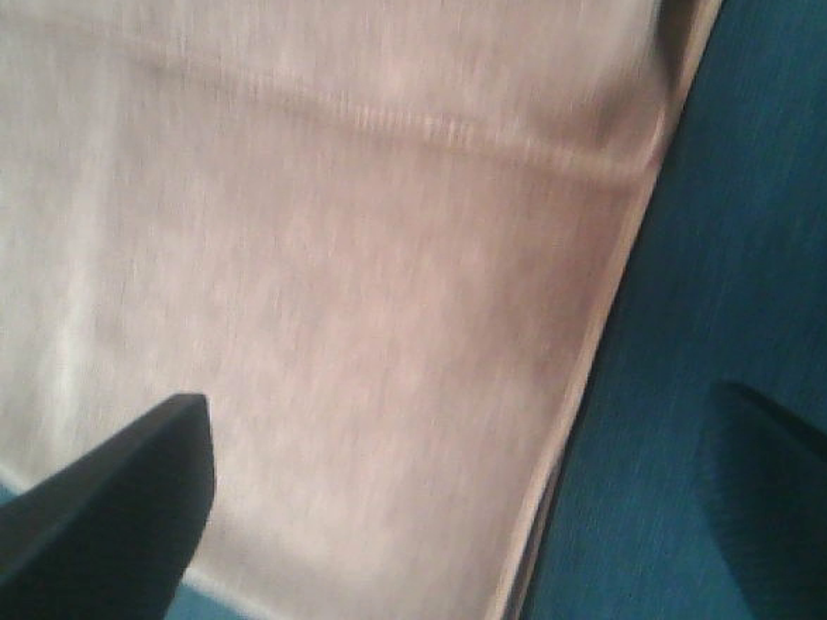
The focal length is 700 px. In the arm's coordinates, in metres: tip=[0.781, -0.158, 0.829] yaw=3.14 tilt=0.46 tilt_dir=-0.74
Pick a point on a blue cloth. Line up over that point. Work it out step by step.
Blue cloth: at (762, 282)
Going straight down, the gripper lands at: (535, 362)
Offset right in the image: about 0.054 m
Offset up in the image: about 0.023 m
Image right, in the arm's axes = (cos(yaw), sin(yaw)) = (cos(3.14), sin(3.14)) = (-1.000, 0.002)
Image up, in the arm's axes = (-sin(yaw), cos(yaw)) = (-0.002, -1.000)
Move = offset right * image right + offset up * image up = 0.054 * (-1.000, 0.002) + 0.023 * (-0.002, -1.000) = (-0.054, -0.023) m
New position = tip + move = (0.781, -0.158) + (-0.054, -0.023) = (0.727, -0.181) m
Length of the move = sqrt((-0.054)^2 + (-0.023)^2) = 0.059 m
Lined up before the move (within 0.02 m)? 0.059 >= 0.02, so no
